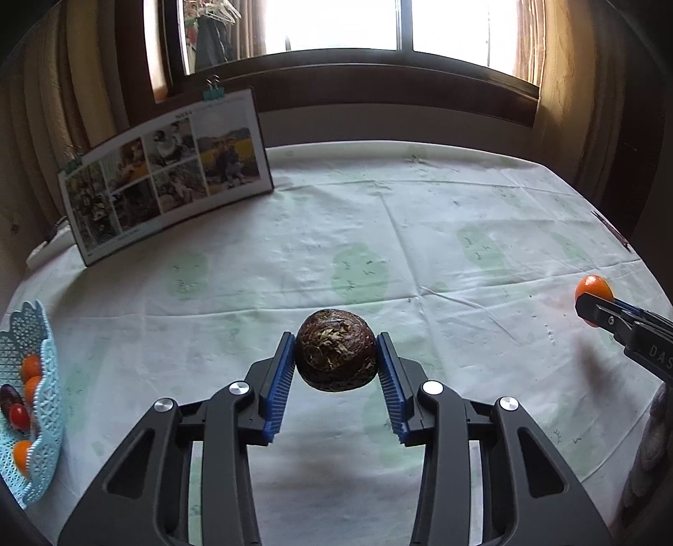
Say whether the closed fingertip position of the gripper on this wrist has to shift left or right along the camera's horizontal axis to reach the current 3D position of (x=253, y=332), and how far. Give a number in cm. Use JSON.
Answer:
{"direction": "left", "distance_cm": 5.5}

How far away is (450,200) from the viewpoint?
28.1cm

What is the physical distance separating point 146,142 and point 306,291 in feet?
0.880

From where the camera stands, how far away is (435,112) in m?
0.568

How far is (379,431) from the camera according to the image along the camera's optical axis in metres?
0.118

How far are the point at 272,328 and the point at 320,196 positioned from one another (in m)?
0.179

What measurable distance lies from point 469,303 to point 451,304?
0.053 feet

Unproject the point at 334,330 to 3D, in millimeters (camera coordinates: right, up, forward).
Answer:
(0, -24, 111)

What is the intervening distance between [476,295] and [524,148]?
817 mm

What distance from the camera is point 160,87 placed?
46.9 centimetres

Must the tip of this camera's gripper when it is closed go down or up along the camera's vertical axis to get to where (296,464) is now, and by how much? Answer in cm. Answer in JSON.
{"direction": "down", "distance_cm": 6.2}

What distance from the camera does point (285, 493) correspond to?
9.3 cm

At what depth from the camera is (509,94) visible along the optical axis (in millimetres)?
514

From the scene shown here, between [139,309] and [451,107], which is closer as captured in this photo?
[139,309]

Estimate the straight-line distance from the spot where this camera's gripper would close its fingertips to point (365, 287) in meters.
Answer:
0.071

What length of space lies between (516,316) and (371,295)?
0.117 meters

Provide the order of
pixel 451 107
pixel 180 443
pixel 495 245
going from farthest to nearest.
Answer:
pixel 451 107 → pixel 495 245 → pixel 180 443

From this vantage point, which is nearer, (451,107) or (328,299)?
(328,299)

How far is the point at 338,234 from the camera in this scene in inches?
9.38

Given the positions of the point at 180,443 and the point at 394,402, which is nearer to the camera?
the point at 180,443

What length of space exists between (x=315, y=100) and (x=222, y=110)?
0.401 meters

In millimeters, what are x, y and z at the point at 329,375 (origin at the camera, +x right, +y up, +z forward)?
(-2, -41, 101)

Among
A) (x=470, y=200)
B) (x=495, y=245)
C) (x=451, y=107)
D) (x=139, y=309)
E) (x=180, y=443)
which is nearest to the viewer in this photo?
(x=180, y=443)

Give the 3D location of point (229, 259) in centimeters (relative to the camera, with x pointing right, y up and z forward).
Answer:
(-9.5, 1.5, 22.2)

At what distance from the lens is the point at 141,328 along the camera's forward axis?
0.549 feet

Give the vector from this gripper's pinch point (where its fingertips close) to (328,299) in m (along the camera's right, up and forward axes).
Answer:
(-0.004, 0.017, 0.055)

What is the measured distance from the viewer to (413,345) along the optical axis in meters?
0.155
